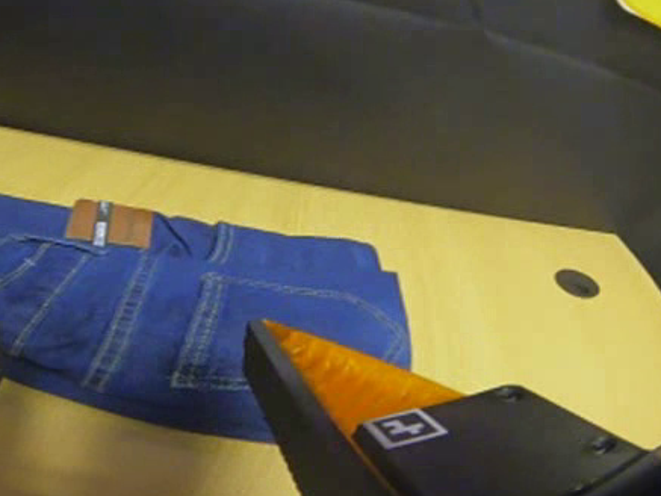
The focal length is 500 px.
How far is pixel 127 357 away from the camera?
246 mm

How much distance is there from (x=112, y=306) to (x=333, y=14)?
0.314 meters

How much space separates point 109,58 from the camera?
1.263 ft

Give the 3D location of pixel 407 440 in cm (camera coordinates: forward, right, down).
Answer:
(9.5, 2.0, 4.6)

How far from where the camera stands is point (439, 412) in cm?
10.7

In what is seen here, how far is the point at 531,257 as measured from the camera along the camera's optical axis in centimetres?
49.6

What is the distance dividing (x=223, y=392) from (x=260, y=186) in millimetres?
290

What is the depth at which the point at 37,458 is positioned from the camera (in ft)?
0.619

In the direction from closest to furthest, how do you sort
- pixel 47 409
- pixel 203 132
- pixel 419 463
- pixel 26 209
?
pixel 419 463 < pixel 47 409 < pixel 26 209 < pixel 203 132

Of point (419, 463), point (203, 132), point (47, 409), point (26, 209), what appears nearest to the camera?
point (419, 463)

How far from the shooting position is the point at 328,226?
1.507 feet

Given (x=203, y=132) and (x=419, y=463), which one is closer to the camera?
(x=419, y=463)

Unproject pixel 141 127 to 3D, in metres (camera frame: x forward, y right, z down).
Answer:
(0.451, -0.192, -0.140)

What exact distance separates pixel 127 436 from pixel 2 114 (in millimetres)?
442

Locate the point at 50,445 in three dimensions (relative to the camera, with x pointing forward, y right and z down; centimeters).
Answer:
(19.8, -12.4, 12.2)

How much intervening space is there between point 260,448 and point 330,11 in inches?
14.41

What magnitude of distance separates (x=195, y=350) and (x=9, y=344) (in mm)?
107

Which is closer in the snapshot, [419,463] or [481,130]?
[419,463]

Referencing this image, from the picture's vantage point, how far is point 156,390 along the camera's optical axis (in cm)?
23.8

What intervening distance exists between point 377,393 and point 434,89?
1.226 ft

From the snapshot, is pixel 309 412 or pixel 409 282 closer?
pixel 309 412

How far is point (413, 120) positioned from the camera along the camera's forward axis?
1.489ft

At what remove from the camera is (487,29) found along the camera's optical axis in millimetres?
383
